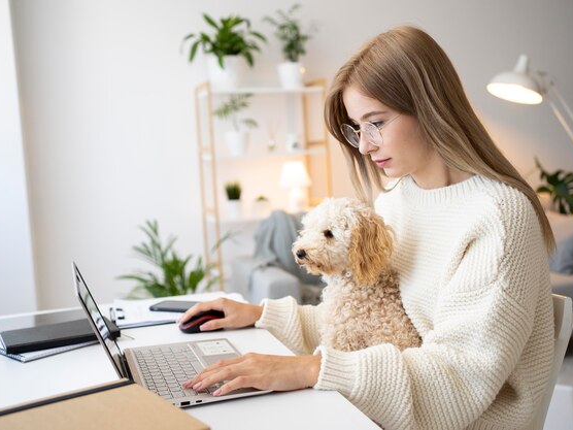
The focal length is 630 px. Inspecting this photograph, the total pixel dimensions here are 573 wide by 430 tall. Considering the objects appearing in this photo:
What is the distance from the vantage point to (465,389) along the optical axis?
3.51 ft

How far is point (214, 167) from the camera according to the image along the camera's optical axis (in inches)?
148

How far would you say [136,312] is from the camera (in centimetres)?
164

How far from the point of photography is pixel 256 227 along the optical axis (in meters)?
4.16

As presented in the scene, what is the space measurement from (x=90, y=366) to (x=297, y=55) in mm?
3019

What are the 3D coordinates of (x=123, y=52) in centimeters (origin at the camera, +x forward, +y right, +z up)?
(373, -96, 95)

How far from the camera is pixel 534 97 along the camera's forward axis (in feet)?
11.8

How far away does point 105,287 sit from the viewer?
149 inches

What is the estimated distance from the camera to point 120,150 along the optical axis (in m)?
3.77

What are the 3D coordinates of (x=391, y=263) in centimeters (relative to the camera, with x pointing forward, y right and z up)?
(140, 23, -11)

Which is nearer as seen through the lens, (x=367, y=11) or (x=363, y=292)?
(x=363, y=292)

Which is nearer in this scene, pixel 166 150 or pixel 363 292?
pixel 363 292

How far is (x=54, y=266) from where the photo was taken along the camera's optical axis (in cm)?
370

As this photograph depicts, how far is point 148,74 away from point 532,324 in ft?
10.3

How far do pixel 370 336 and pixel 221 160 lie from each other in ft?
9.23

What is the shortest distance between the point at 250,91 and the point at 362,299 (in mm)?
2539

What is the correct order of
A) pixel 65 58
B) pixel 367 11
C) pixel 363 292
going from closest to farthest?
pixel 363 292, pixel 65 58, pixel 367 11

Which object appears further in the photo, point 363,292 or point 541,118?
point 541,118

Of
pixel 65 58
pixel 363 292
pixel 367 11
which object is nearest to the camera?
pixel 363 292

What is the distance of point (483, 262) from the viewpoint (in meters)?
1.09

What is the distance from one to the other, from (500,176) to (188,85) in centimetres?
298

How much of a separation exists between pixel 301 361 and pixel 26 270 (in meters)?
2.65

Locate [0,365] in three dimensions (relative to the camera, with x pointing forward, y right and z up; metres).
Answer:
(1.27, -0.57, -0.30)
